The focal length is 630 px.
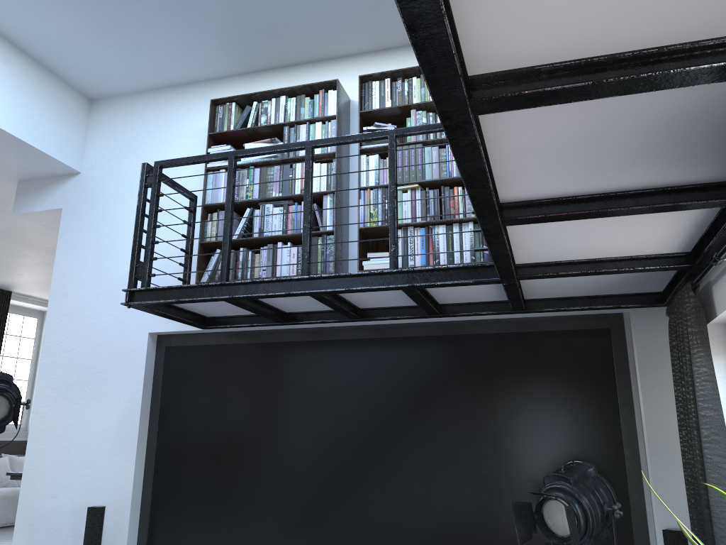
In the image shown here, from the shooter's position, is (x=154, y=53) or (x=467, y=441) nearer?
(x=467, y=441)

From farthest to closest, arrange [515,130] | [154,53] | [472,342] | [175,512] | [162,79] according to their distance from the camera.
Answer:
1. [162,79]
2. [154,53]
3. [175,512]
4. [472,342]
5. [515,130]

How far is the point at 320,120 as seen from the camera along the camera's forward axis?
178 inches

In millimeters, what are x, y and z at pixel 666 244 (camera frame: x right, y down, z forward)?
(1354, -13, 2807)

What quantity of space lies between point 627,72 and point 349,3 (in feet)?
10.6

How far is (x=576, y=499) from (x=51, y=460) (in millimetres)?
3786

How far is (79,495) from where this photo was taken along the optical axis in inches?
178

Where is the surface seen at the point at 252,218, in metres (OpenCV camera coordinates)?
(-0.79, -0.20, 4.51)

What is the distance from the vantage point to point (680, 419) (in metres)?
3.23

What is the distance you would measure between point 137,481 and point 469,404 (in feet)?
7.97

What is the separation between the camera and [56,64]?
5.04 metres

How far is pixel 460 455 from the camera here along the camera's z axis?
156 inches

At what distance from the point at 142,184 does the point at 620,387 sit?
127 inches

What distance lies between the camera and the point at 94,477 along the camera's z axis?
454 cm

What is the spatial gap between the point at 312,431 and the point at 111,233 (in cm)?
233

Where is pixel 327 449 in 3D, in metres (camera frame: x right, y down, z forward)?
(-0.24, 1.36, 4.22)

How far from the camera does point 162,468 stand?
453 centimetres

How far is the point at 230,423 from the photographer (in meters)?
4.47

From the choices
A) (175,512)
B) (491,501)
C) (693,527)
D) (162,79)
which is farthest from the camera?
(162,79)

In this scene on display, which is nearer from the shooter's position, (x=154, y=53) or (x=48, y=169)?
(x=154, y=53)

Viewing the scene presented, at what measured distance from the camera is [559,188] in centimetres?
218

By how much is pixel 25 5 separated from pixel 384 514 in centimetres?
420

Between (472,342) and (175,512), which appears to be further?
(175,512)
